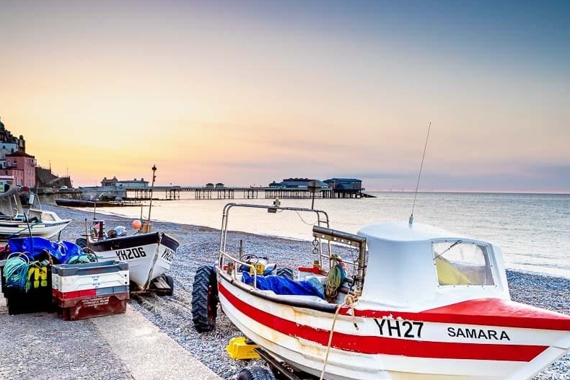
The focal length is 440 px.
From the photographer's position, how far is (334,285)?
5.79m

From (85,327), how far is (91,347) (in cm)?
102

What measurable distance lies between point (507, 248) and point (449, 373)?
31.1 metres

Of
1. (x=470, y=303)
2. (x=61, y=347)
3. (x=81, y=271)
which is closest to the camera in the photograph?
(x=470, y=303)

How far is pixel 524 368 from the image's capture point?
11.2ft

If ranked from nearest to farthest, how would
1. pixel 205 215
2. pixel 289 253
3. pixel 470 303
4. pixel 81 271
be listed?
pixel 470 303
pixel 81 271
pixel 289 253
pixel 205 215

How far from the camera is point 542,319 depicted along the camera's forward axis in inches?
130

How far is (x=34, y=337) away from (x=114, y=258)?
3456mm

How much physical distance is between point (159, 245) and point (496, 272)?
23.4 ft

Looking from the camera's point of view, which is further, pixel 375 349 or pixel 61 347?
pixel 61 347

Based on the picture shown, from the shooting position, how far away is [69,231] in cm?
2806

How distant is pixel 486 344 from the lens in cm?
346

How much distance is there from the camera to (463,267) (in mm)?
4290

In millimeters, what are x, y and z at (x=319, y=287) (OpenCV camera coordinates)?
(470, 1333, 5986)

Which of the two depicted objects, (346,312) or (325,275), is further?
(325,275)

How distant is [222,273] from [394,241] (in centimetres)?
361

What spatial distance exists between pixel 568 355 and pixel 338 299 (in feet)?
16.0

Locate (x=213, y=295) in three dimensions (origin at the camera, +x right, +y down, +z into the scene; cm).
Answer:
(-134, 198, 806)

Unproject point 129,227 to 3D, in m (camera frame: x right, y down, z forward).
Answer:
(-12.35, 3.00, 34.11)

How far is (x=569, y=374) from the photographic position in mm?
7016

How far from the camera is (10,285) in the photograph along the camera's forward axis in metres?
7.37

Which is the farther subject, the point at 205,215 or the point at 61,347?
the point at 205,215

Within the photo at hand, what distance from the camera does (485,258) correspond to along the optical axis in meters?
4.38
